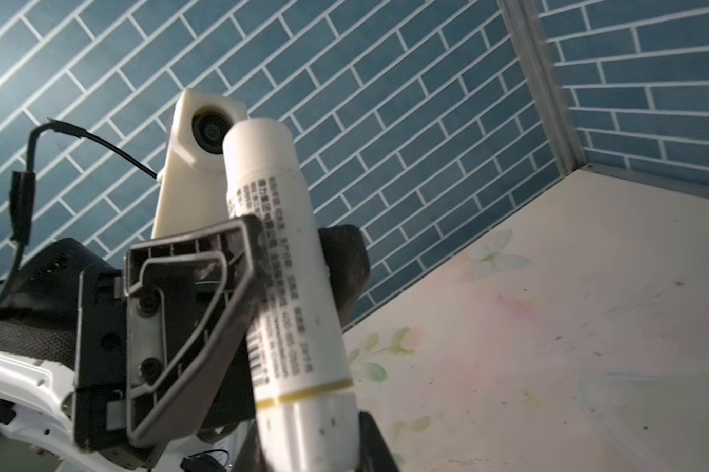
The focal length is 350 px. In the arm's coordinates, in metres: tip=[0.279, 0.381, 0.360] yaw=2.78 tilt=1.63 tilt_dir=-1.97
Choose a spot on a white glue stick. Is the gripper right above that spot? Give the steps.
White glue stick: at (287, 253)
Where the gripper would land: (304, 433)
Offset right in the image ≈ 0.020 m (measured in the arm's xy plane; from this camera angle, the point appears left of the landing spot)
Offset up in the image ≈ 0.014 m
Image right, in the arm's axes = (cos(yaw), sin(yaw)) = (cos(2.78), sin(2.78)) = (-0.935, 0.354)
Image up, in the arm's axes = (-sin(yaw), cos(yaw)) = (-0.354, -0.935)
Move = offset right · image right + offset up · image up = 0.020 · (-0.935, 0.354) + 0.014 · (-0.354, -0.935) = (-0.024, -0.006) m
Target = tip + move = (0.279, 0.381) + (-0.024, -0.006) = (0.255, 0.375) m
Distance to move = √((-0.024)² + (-0.006)²) = 0.025 m
Lined up (within 0.02 m)? 0.025 ≥ 0.02, so no
